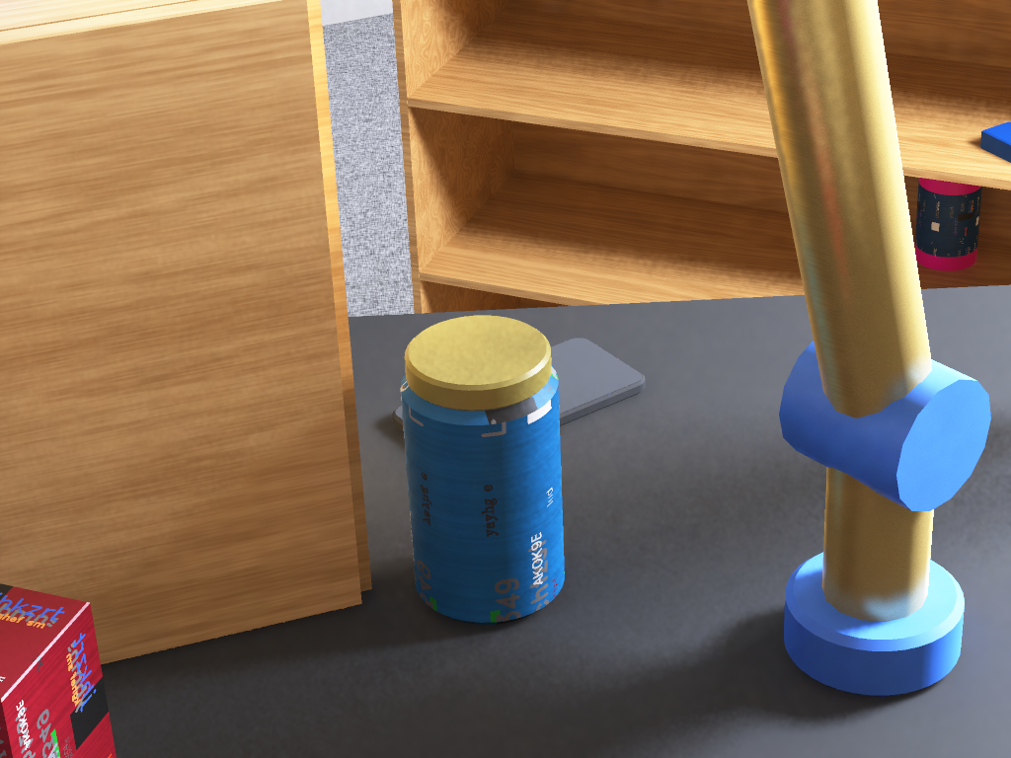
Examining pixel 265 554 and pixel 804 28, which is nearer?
pixel 804 28

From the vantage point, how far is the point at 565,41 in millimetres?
2188

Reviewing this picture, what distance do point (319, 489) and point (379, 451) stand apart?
0.18 meters

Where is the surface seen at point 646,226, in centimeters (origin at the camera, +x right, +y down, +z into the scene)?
(14.3, -15.5, 224.6)

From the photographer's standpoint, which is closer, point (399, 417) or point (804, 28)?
point (804, 28)

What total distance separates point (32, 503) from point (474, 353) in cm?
22.7

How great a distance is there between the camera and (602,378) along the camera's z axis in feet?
4.38

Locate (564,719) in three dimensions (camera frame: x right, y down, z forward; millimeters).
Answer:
(29, 166, 1076)

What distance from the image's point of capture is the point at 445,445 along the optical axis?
1.08 m

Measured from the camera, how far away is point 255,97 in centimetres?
100.1

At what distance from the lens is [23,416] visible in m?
1.04

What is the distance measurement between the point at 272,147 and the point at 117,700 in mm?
294

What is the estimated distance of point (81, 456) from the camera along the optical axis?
1.06 meters

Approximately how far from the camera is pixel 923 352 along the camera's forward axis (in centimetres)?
100.3

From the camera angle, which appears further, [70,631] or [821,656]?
[821,656]

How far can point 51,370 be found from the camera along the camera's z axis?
1.03 meters

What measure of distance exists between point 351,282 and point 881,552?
77.70 inches

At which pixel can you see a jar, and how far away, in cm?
(484, 469), 108.7 cm
